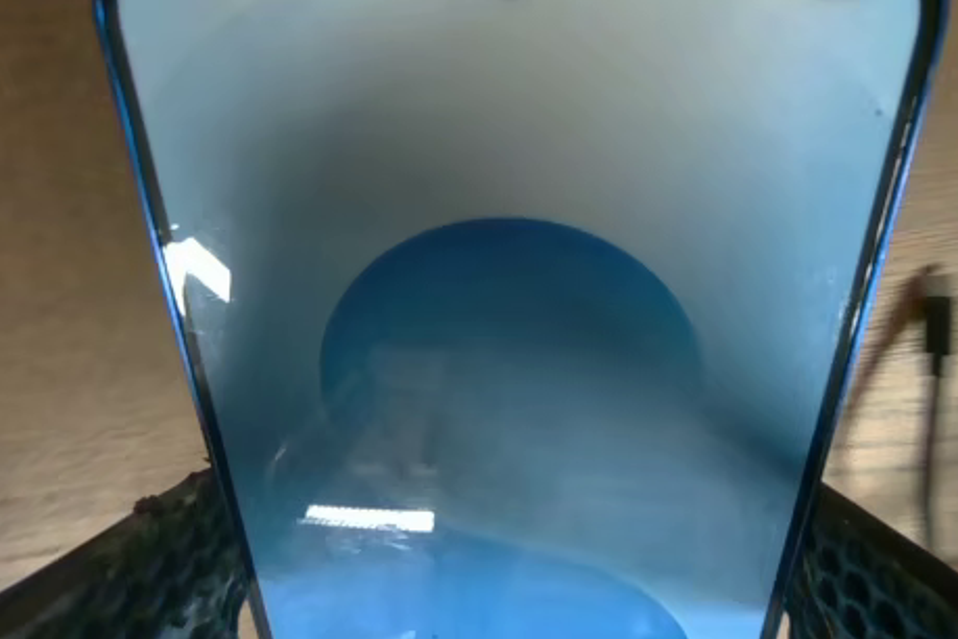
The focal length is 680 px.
Prompt: How far left/right, up/down and in/out from the fingertips is the phone seen at <522, 128>? In mm, please. Answer in JSON. Positive means left and down and forward.
Response: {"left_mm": -1, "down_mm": -56, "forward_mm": -5}

